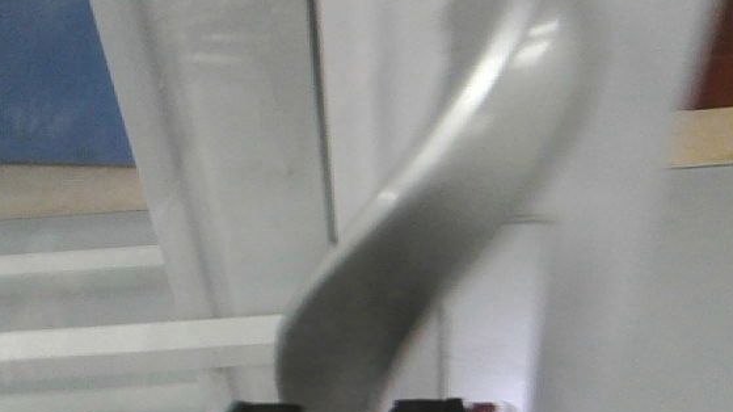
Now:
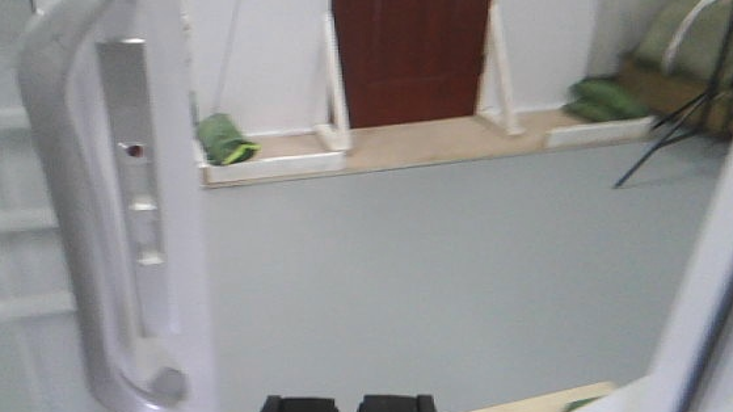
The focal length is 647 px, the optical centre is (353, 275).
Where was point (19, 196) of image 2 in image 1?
out of view
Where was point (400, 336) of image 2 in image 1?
[693, 400]
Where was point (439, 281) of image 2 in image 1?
out of view
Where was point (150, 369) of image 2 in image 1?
out of view
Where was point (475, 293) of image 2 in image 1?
out of view
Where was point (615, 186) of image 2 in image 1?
out of view
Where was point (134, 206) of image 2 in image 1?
out of view
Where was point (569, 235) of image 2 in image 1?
out of view
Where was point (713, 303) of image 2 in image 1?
out of view
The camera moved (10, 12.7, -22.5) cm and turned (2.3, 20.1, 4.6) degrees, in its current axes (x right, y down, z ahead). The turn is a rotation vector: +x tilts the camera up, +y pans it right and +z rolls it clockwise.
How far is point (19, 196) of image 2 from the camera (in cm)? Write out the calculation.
In image 1: out of view, so can't triangulate
Depth ≈ 39.8 cm
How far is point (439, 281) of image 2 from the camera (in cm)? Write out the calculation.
In image 1: out of view, so can't triangulate
Depth ≈ 212.4 cm
